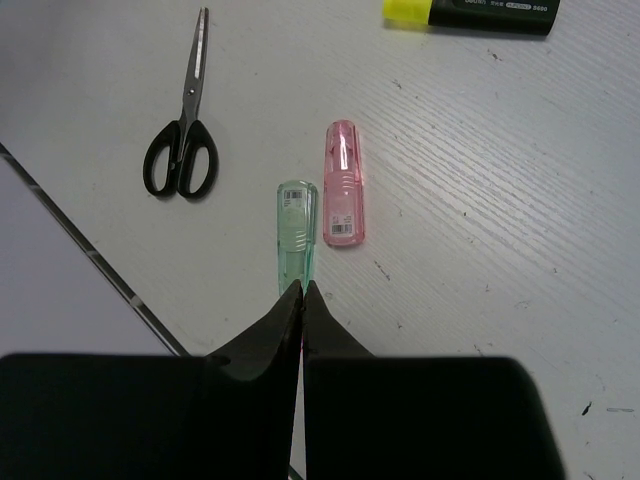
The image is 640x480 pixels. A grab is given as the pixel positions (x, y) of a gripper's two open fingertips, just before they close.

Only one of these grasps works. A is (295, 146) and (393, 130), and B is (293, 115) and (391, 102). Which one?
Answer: A

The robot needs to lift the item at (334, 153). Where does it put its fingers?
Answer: [[313, 155], [379, 191]]

